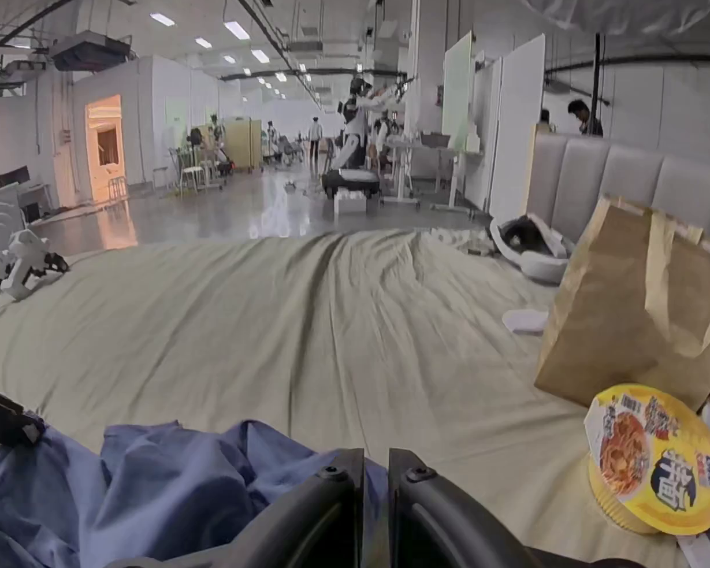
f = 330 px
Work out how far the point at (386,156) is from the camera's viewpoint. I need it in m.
About 4.318 m from the camera.

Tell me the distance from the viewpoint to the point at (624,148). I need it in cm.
It's roughly 52.4 cm from the lens.

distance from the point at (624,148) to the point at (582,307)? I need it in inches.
Straight line: 21.2 in.

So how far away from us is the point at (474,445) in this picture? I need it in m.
Its depth is about 0.288 m.

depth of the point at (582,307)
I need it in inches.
About 11.3 in from the camera.

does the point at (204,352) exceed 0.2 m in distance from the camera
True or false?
true

